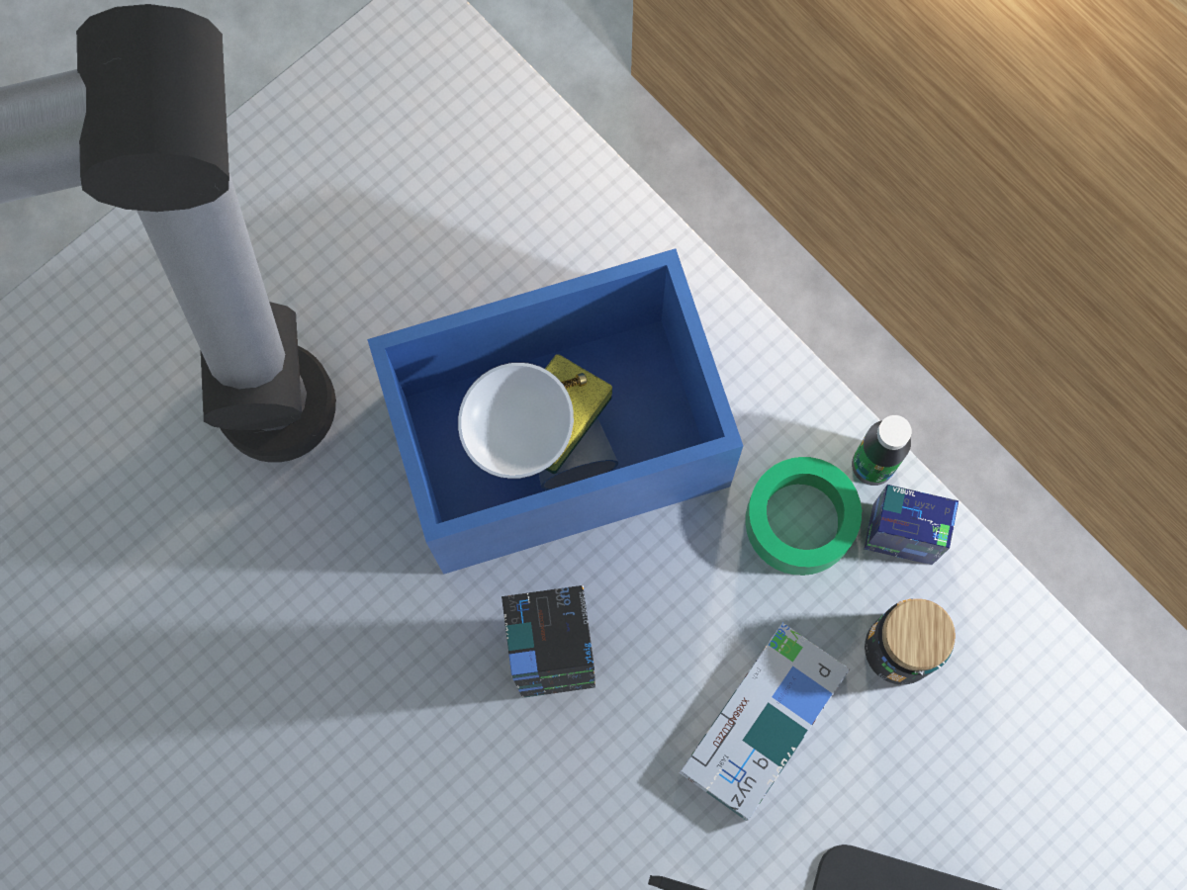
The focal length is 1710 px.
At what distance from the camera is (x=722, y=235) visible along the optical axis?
2.582 metres

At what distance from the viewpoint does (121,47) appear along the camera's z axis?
1040mm

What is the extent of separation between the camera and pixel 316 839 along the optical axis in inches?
64.52

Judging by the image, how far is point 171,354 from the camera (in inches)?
69.21

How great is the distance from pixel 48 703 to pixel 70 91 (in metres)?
0.807

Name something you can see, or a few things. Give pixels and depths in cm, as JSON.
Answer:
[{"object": "jar", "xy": [910, 641], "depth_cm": 156.9}]

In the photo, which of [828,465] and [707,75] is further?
[707,75]

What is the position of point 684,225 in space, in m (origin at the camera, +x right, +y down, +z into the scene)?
(0.096, -0.229, 1.788)

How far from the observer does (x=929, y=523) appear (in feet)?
5.299

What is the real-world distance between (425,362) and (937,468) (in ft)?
3.522

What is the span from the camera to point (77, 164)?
106.3 centimetres

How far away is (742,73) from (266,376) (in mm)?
998

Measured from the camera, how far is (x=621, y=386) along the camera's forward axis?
174.3 centimetres

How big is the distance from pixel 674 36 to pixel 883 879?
1.264 metres

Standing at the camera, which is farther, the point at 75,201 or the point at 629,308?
the point at 75,201

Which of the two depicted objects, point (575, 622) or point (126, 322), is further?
point (126, 322)

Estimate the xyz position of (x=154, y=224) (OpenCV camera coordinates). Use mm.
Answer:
(-303, -152, 1182)

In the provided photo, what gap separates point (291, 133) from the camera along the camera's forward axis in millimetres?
1816
